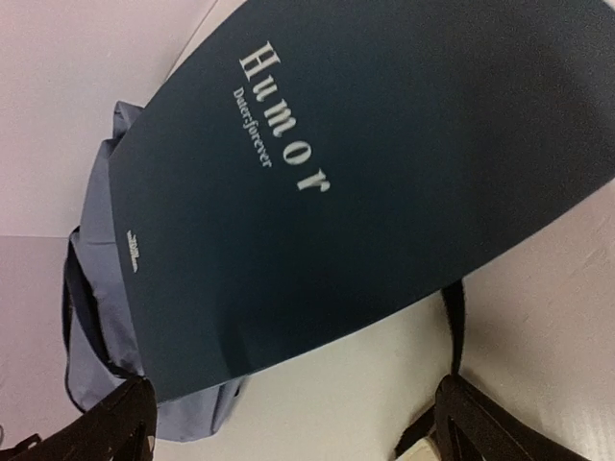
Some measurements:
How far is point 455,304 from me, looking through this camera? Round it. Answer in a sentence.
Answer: That's 0.15 m.
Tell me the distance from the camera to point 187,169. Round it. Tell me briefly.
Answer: 0.16 m.
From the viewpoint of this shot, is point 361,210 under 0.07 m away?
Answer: No
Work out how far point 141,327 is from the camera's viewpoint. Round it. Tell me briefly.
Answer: 0.17 m from the camera.
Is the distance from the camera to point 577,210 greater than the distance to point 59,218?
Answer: No
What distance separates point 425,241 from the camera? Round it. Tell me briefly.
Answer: Approximately 0.10 m.
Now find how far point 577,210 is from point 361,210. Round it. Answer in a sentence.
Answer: The distance is about 0.10 m.
